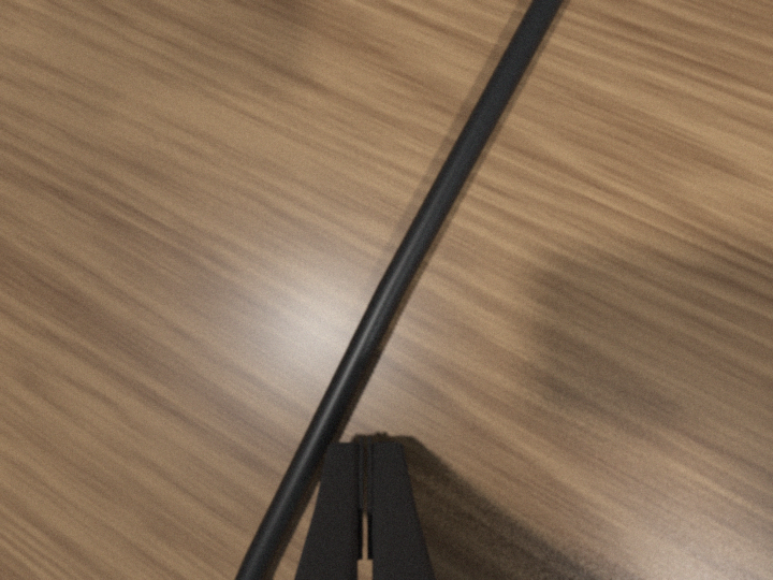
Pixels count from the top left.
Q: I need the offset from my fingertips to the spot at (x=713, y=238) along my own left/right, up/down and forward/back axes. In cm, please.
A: Right: 7.4 centimetres; up: 4.6 centimetres; forward: 1.1 centimetres
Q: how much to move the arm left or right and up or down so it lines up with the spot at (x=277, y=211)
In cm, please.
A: Left: 2.1 centimetres; up: 4.8 centimetres
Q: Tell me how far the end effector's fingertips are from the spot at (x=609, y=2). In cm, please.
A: 11.6 centimetres
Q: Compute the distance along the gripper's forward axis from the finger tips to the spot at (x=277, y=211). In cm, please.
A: 3.3 centimetres
